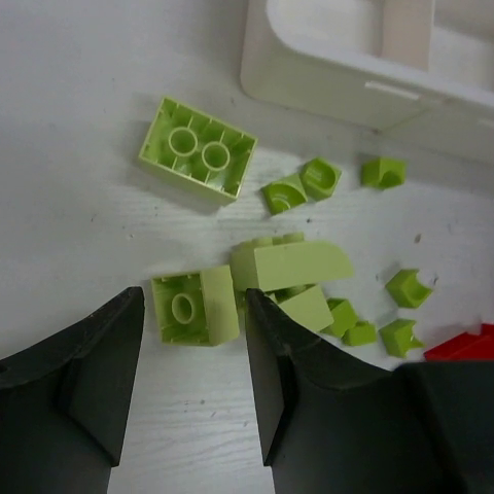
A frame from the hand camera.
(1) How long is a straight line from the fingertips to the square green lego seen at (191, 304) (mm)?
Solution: About 22 millimetres from the square green lego seen at (191, 304).
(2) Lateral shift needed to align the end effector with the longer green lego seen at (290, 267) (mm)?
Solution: My estimate is 39 millimetres right.
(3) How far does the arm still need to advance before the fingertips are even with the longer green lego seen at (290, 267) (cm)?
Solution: Approximately 2.5 centimetres.
